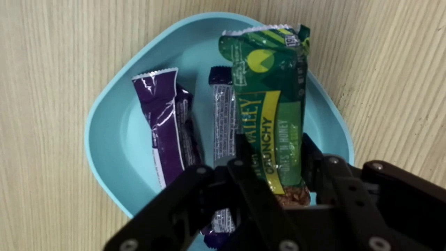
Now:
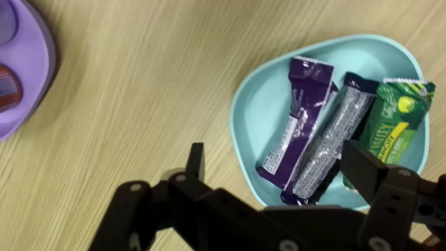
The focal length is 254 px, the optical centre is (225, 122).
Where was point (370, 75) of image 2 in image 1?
hidden
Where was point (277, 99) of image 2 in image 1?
hidden
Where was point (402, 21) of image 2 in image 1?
out of view
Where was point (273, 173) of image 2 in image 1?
hidden
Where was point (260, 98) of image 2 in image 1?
[135, 136]
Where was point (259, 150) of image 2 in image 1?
hidden
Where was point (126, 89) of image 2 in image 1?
[5, 177]
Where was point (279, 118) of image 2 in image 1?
hidden
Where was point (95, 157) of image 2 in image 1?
out of view
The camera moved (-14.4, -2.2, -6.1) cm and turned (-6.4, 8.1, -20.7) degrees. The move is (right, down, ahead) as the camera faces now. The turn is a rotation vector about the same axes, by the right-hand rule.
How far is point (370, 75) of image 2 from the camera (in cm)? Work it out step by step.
In image 1: hidden, so can't triangulate
Depth: about 25.9 cm
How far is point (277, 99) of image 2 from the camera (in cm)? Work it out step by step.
In image 1: hidden, so can't triangulate
Depth: about 27.5 cm
